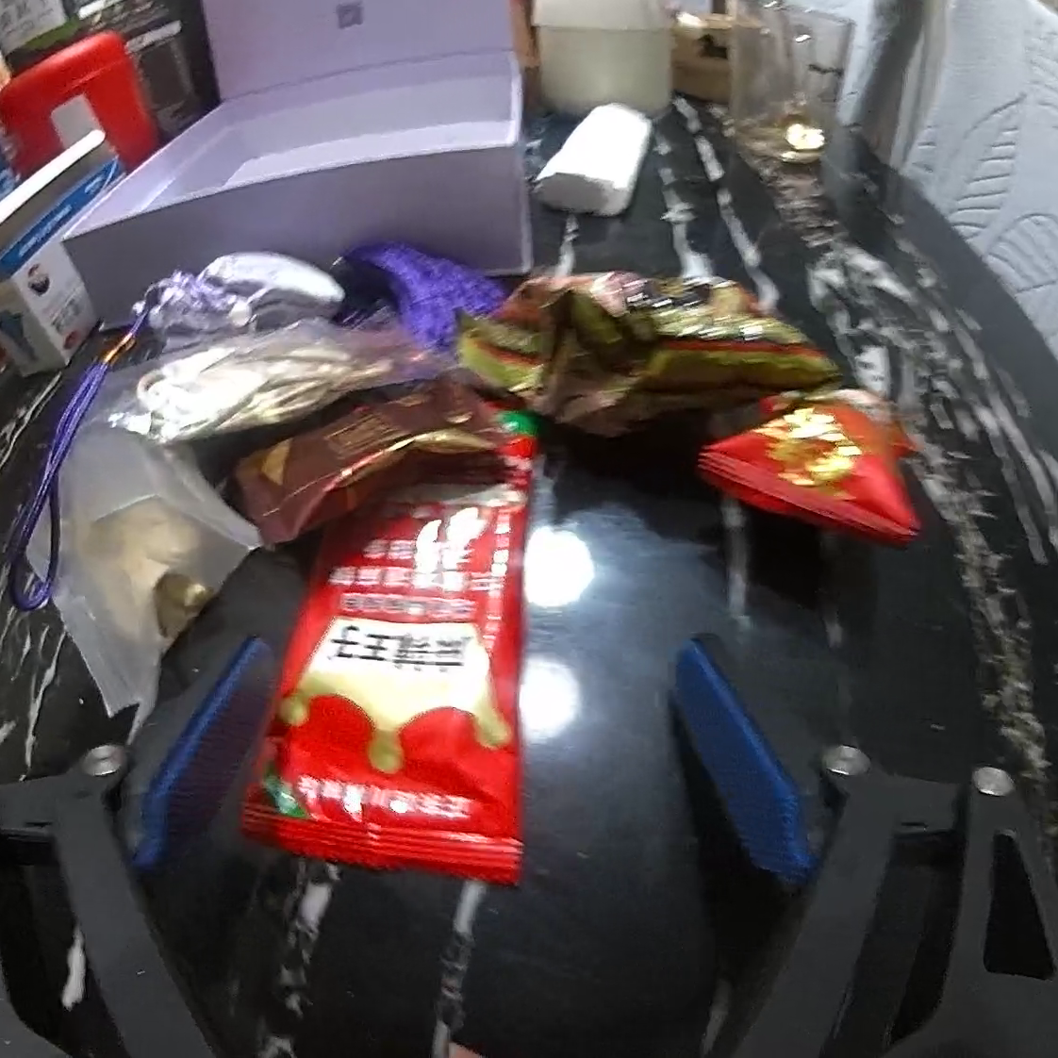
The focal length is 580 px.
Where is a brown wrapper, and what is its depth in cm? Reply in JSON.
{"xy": [316, 476], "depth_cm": 13.5}
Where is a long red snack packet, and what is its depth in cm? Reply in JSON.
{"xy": [394, 753], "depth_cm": 11.1}
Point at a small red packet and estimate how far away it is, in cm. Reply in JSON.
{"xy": [818, 464], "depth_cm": 11.4}
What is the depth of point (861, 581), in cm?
12.8
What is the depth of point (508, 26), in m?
0.307
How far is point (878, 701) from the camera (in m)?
0.108
